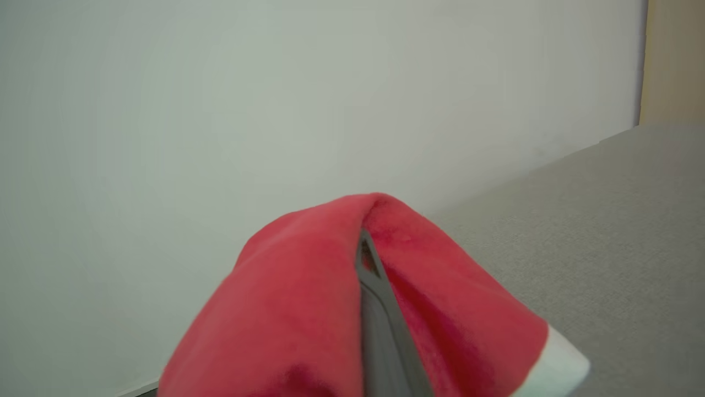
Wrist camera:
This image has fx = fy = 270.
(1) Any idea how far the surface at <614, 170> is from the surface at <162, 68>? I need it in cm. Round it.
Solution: Roughly 86 centimeters.
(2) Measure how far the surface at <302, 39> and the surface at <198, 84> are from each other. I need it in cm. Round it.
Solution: Roughly 24 centimeters.
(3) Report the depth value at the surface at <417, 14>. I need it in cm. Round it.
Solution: Roughly 62 centimeters.
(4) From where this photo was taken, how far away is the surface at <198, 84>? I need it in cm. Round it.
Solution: Roughly 56 centimeters.
